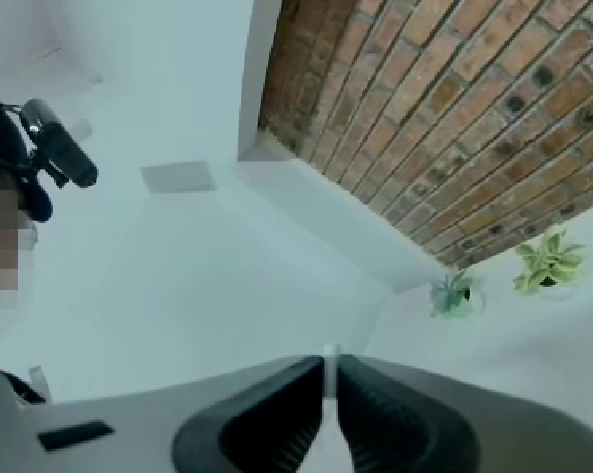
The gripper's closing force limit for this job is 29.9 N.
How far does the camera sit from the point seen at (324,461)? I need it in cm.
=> about 41.4 cm
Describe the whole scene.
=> The view shows a room with smooth pale surfaces and a section of brick wall at the upper right. Two green plants are on the right, and a dark camera-like device is at the left edge. The gripper's dark fingers reach in from the bottom of the picture.
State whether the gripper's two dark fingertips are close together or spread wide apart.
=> Close together
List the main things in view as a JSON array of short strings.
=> ["brick wall", "two green plants", "pale smooth surfaces", "dark camera-like device", "gripper with dark fingers"]
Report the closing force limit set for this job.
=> 29.9 N
